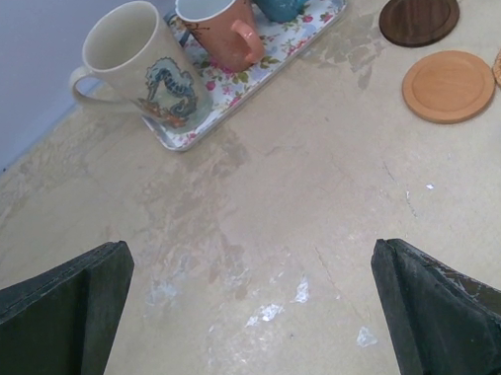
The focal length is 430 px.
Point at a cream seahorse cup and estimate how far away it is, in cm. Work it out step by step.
Position in the image: (139, 75)
Edge pixels: (96, 24), (160, 122)
Apparent size = sqrt((160 - 96)^2 + (122 - 24)^2) = 117 px
True size: about 12.4 cm
Distance from the camera = focal length * true size / apparent size = 430 * 12.4 / 117 = 45.6 cm
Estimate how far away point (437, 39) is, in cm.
47.2
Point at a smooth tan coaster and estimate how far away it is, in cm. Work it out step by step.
Position in the image: (449, 81)
Edge pixels: (402, 86), (494, 86)
Apparent size = 494 - 402 = 92 px
True size: about 8.9 cm
Distance from the camera = focal length * true size / apparent size = 430 * 8.9 / 92 = 41.6 cm
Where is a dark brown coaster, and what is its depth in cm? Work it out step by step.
Position in the image: (419, 16)
Edge pixels: (379, 17), (459, 17)
Apparent size = 459 - 379 = 80 px
True size: about 8.9 cm
Distance from the camera = focal length * true size / apparent size = 430 * 8.9 / 80 = 47.8 cm
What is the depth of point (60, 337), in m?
0.101
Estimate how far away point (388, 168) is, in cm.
42.6
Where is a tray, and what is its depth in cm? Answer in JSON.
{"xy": [289, 37], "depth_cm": 54.9}
